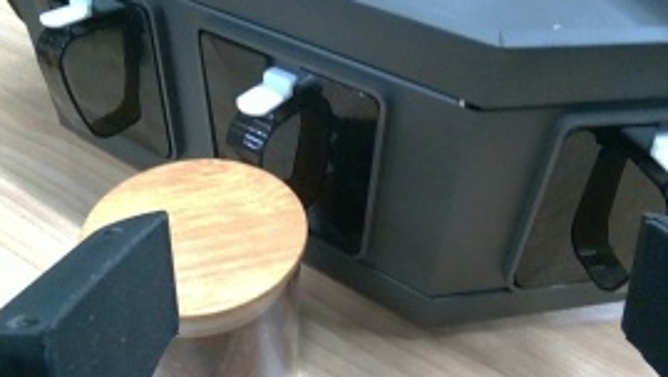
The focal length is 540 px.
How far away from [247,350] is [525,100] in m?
0.10

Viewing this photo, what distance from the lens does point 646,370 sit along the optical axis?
200 millimetres

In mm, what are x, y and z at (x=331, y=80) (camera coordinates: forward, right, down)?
(162, -1, -32)

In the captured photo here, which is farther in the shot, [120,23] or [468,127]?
[120,23]

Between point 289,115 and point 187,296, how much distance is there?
6.8 cm

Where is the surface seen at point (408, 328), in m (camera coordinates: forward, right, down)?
(0.211, 0.030, 0.055)

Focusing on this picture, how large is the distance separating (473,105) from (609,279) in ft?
0.27

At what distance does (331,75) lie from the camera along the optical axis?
160 millimetres

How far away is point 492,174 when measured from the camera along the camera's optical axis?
0.515ft

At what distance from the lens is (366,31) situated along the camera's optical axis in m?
0.15

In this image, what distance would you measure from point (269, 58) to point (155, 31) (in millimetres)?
53

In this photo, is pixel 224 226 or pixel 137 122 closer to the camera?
pixel 224 226

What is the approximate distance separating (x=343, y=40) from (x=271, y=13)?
2.7cm

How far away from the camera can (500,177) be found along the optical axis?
6.21 inches

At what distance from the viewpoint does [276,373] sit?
161 mm

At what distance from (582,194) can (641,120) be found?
0.097 ft

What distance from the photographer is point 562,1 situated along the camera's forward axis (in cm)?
20.2

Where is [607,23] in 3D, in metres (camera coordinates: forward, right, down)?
(0.189, 0.096, -0.058)

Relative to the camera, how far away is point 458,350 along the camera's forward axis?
0.669ft

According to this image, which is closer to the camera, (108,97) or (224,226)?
(224,226)

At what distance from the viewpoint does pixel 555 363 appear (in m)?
0.20
